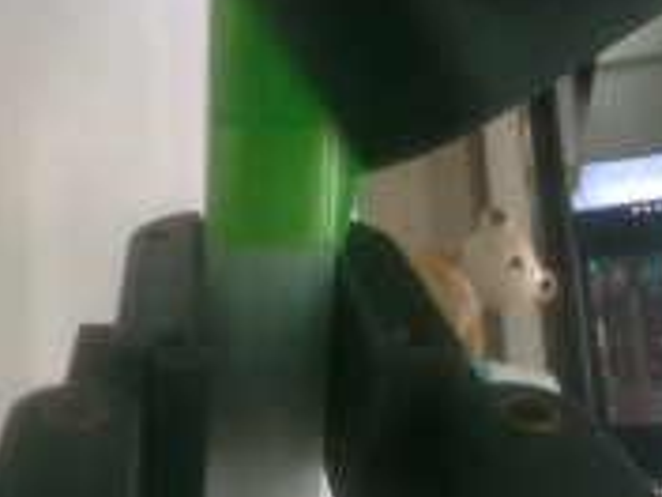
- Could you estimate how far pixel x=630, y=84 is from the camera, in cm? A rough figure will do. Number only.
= 424
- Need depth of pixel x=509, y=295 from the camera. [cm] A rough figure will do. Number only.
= 29
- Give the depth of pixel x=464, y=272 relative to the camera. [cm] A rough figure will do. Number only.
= 29
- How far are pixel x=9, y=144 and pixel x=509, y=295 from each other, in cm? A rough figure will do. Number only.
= 18
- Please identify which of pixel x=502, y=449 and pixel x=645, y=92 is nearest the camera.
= pixel x=502, y=449
